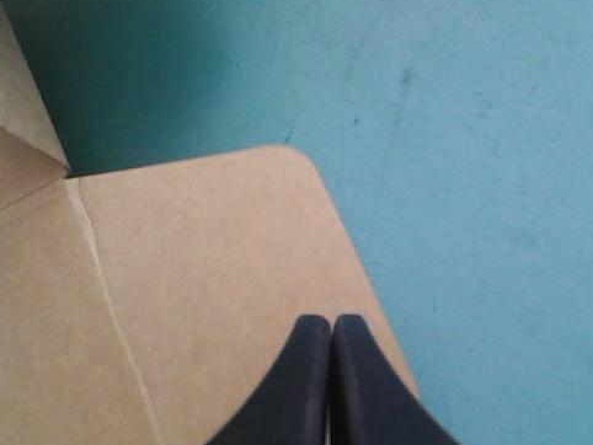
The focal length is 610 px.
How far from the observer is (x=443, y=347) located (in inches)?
11.34

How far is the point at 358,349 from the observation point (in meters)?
0.102

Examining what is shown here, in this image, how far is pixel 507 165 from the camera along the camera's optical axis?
1.004 feet

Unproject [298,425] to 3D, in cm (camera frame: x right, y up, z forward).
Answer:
(0.0, -2.6, 8.1)

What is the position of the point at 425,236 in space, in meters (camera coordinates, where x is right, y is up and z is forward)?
(0.064, -0.007, 0.300)

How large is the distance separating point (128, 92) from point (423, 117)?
157mm

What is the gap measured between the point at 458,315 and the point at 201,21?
0.680 ft

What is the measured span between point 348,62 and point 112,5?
135 millimetres

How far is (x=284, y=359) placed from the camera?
99 millimetres

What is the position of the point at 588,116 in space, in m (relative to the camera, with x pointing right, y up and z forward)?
(0.152, 0.055, 0.309)

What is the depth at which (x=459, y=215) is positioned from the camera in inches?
11.87

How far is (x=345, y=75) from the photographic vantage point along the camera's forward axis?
32.2cm

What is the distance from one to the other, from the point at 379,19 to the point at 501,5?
0.220 ft

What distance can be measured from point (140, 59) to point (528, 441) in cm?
27.2

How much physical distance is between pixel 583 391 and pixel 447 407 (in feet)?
0.207

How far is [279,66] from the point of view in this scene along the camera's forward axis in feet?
1.069

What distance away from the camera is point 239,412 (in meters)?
0.085

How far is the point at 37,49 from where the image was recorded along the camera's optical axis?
13.21 inches
